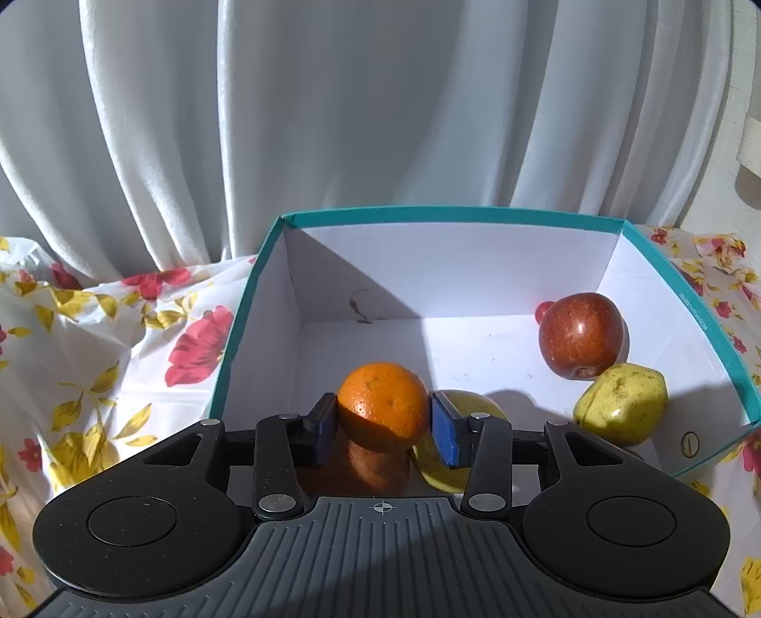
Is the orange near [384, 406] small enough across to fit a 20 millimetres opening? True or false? False.
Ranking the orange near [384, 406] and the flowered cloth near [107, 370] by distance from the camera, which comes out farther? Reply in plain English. That's the flowered cloth.
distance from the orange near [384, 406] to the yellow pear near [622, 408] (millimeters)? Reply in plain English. That's roughly 169 millimetres.
